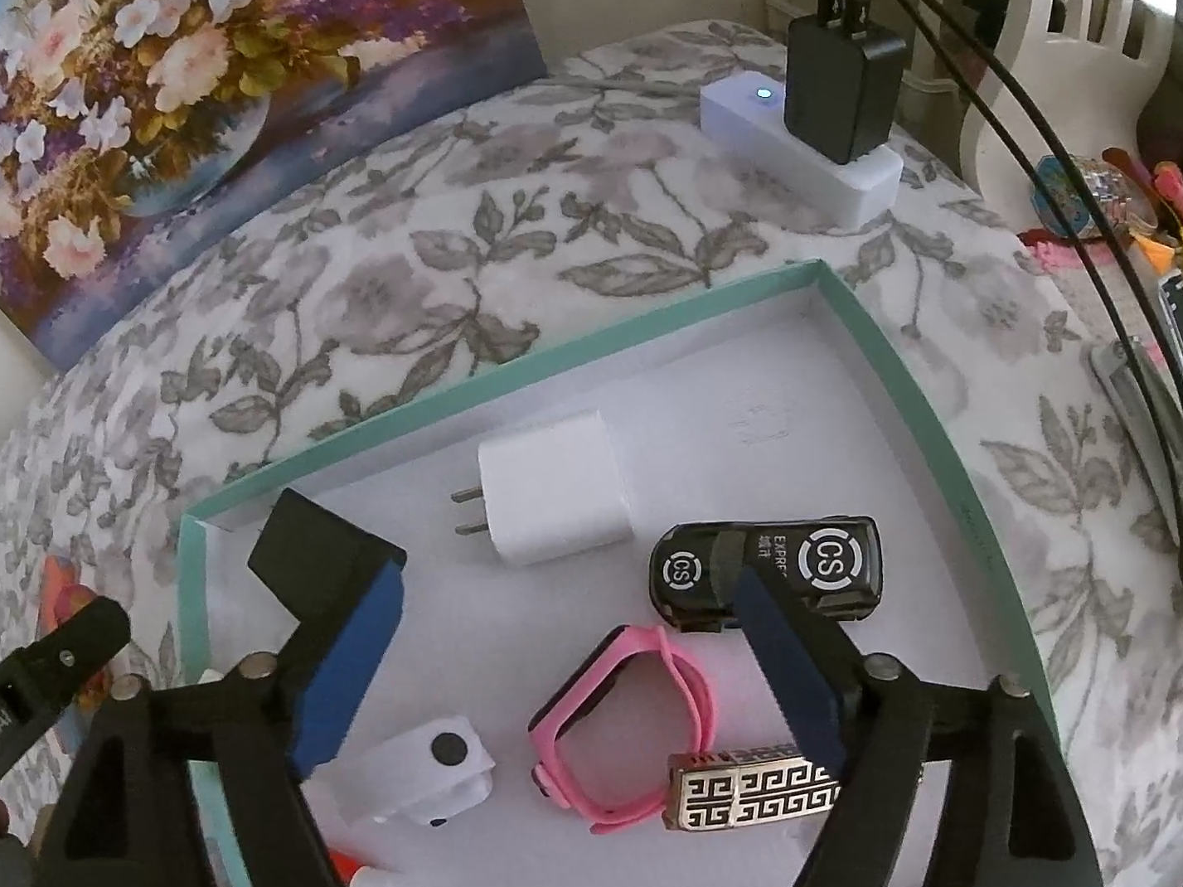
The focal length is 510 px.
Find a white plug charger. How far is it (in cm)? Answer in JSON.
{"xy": [556, 502], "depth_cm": 15.0}
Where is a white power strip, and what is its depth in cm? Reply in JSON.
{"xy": [801, 153], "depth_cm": 20.2}
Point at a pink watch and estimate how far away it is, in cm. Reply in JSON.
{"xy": [623, 718], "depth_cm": 14.0}
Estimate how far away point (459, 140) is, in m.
0.306
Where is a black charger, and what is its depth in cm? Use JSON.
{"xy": [324, 552], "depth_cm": 15.8}
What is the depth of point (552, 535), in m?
0.150
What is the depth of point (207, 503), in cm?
18.4
